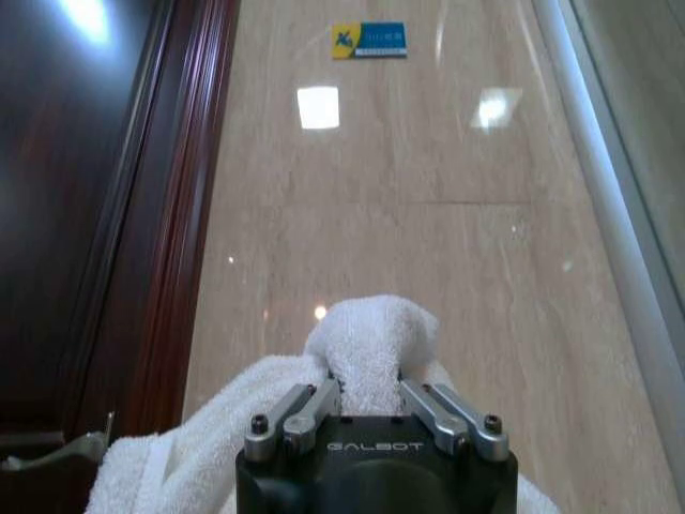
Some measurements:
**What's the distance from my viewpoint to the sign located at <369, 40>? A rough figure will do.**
roughly 56 centimetres

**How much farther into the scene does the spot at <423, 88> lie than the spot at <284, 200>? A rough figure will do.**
roughly 7 centimetres

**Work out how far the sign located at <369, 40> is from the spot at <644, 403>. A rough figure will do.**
roughly 51 centimetres

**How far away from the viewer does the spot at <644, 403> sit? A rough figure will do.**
roughly 36 centimetres

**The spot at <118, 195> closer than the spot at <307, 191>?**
no

